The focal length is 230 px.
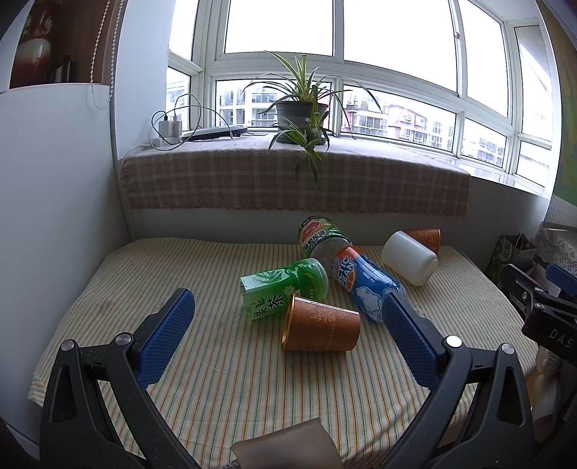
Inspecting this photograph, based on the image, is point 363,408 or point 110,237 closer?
point 363,408

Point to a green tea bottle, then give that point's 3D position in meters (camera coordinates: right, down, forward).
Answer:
[282, 290], at (-0.008, 0.073, 0.295)

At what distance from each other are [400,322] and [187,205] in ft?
1.676

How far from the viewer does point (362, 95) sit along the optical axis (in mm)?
1069

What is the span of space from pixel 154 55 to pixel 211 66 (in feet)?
1.786

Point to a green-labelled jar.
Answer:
[321,238]

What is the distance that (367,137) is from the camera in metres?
1.158

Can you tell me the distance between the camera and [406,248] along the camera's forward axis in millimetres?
379

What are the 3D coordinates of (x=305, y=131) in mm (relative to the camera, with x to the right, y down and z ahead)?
(33, -201, 415)

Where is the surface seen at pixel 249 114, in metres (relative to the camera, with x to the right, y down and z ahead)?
(-0.215, -0.662, 1.130)

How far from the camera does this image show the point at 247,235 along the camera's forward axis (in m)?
0.536

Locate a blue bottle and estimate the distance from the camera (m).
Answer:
(367, 286), 0.304 m

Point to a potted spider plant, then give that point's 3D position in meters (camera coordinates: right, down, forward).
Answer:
(302, 112), at (0.037, -0.317, 0.532)

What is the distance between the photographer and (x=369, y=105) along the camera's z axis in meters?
1.096

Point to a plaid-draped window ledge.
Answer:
(293,182)

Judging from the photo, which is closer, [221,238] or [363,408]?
[363,408]

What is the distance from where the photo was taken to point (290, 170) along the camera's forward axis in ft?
1.544

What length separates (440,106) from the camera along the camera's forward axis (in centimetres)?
106.2

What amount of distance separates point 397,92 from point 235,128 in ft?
3.300

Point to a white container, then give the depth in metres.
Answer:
(410, 258), 0.367 metres

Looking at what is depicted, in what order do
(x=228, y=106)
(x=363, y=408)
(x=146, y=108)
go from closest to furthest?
(x=363, y=408) → (x=146, y=108) → (x=228, y=106)

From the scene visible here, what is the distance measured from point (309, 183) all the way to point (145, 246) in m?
0.401

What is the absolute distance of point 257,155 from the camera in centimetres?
45.3
